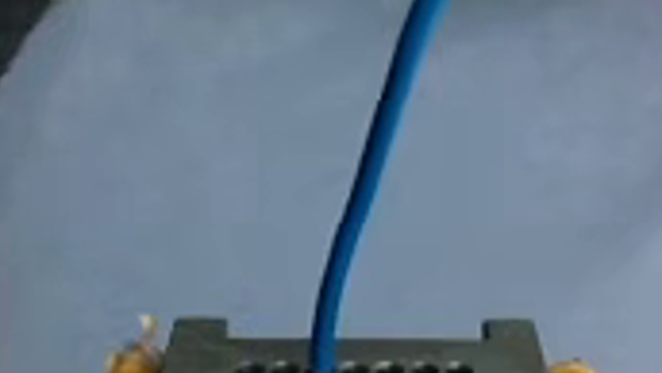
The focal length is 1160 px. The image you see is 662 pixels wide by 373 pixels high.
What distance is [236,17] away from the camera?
0.659m

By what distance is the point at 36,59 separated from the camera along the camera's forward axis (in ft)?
2.323

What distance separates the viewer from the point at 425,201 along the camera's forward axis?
68.6cm

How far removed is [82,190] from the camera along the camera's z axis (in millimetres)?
735

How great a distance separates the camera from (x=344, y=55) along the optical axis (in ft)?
2.160

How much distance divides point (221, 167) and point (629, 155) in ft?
0.790

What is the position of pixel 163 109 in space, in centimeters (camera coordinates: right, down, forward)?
(-10.1, -4.6, 69.8)

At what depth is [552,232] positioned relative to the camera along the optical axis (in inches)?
26.64

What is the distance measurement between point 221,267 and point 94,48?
0.514 feet

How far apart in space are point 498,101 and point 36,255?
32.3 cm

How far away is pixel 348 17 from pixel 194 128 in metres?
0.121

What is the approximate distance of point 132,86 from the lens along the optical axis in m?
0.696

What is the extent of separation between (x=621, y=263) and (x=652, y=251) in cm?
1.9

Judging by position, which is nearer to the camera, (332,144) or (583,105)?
(583,105)

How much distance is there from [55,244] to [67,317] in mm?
54

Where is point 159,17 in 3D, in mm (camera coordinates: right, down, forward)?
(-98, -97, 670)

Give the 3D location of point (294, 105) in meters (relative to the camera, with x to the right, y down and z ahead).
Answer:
(-0.021, -0.047, 0.679)

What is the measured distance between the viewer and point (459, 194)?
2.228ft

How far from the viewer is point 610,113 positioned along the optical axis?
639mm
